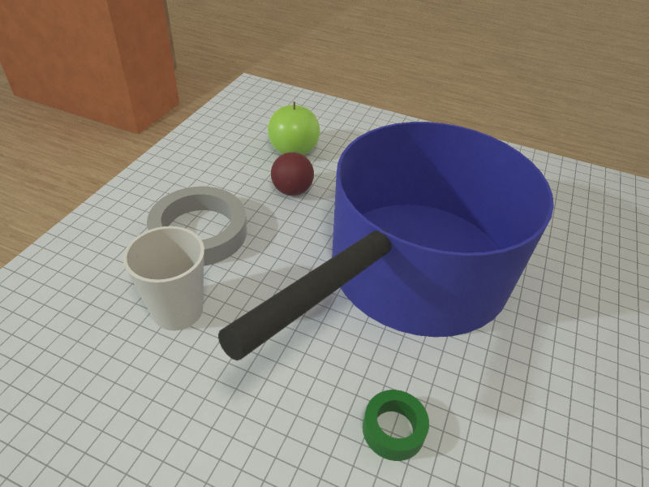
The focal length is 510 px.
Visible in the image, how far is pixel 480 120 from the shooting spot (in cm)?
218.2

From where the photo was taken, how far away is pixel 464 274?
422 millimetres

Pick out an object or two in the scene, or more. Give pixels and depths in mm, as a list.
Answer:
- cup [164,262]: 480 mm
- pot [423,208]: 617 mm
- ball [292,174]: 590 mm

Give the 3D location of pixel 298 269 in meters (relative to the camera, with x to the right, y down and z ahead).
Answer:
(-0.027, 0.028, 0.540)

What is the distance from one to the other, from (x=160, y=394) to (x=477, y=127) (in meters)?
1.98

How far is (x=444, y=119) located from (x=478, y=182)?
170.2cm

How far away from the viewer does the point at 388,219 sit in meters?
0.60

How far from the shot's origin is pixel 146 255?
1.518 ft

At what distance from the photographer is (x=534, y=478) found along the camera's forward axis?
0.40 m

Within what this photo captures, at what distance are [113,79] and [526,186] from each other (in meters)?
1.71

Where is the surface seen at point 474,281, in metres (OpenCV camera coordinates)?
(0.126, 0.032, 0.430)

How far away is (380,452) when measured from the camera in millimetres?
398

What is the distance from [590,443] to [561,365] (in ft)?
0.24

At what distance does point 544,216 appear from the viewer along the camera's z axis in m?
0.47

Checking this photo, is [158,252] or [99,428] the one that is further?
[158,252]

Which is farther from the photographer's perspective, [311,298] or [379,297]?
[379,297]

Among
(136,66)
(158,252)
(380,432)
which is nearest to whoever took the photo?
(380,432)

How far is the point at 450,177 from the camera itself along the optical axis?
22.98 inches
